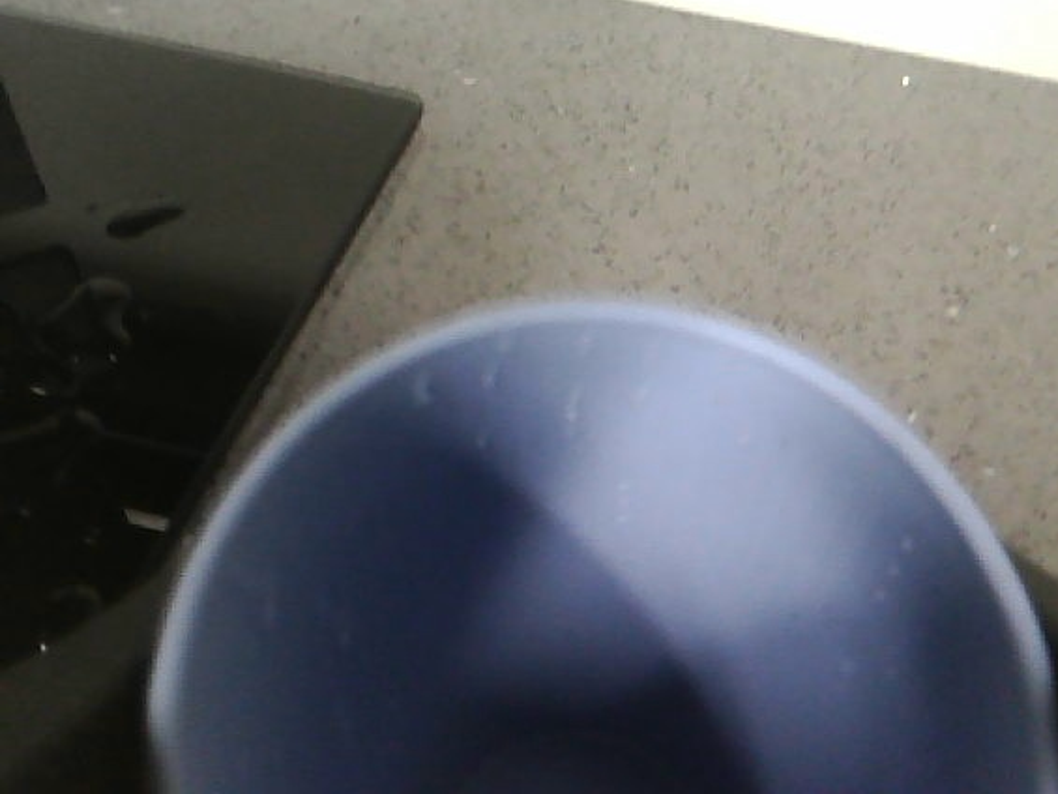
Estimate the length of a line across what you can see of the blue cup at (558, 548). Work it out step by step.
Real size: about 7.5 cm
Edges: (197, 548), (1000, 548)
Apparent size = 1000 - 197 = 803 px
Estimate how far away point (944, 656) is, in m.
0.092
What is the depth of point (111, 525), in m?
0.205
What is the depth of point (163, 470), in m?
0.216
